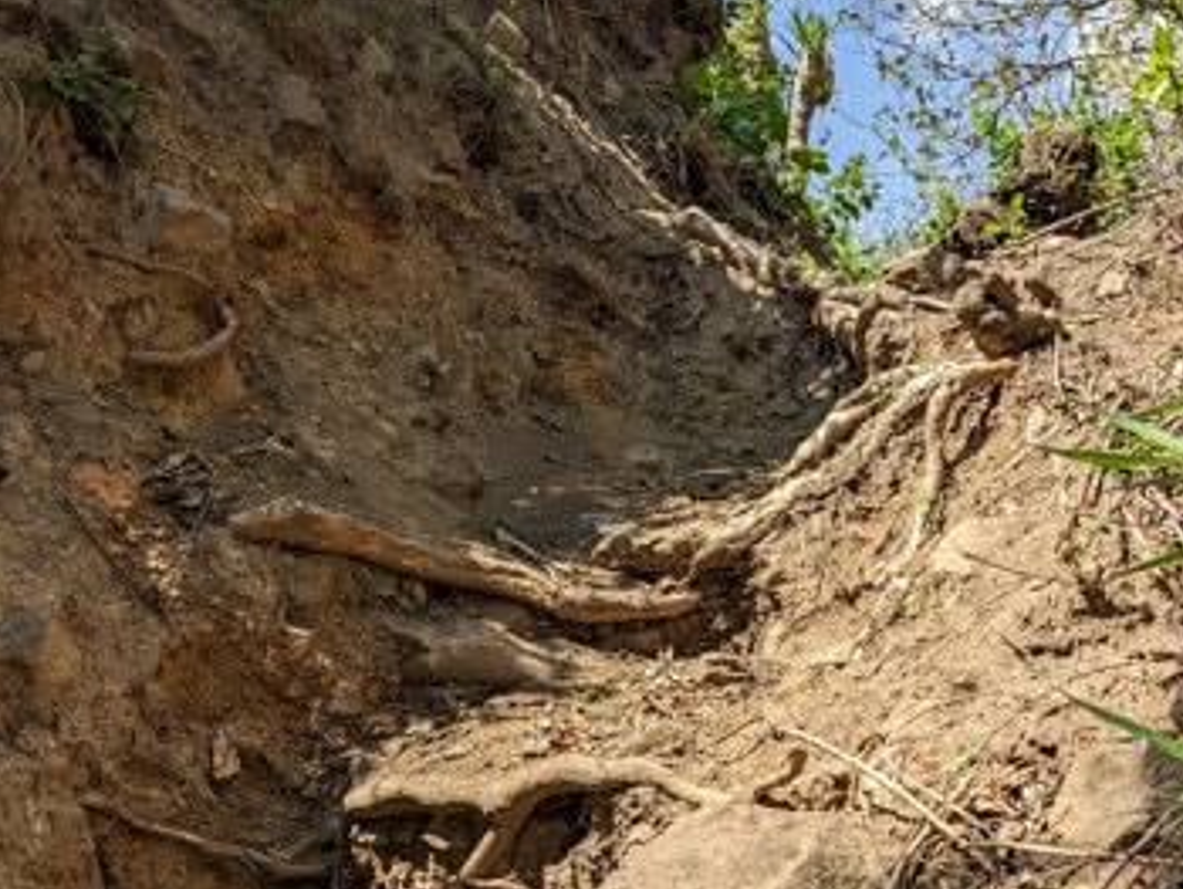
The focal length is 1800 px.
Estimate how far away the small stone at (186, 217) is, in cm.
421.1
